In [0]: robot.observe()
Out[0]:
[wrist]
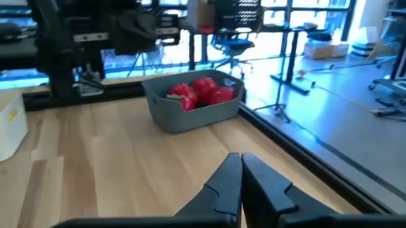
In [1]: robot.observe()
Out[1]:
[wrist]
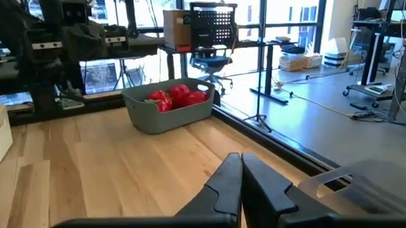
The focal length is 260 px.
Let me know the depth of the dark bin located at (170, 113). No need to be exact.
0.6 metres
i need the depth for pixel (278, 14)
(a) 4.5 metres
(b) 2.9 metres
(a)
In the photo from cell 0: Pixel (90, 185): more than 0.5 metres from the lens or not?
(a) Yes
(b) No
(b)
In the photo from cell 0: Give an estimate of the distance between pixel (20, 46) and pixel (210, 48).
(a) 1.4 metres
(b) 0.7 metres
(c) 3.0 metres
(c)
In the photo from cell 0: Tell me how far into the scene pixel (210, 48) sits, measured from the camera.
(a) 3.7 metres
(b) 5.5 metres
(a)
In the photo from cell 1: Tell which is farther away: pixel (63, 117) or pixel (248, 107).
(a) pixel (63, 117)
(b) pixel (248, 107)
(b)
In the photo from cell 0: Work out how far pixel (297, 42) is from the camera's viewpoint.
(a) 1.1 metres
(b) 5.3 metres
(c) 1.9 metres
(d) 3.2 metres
(d)
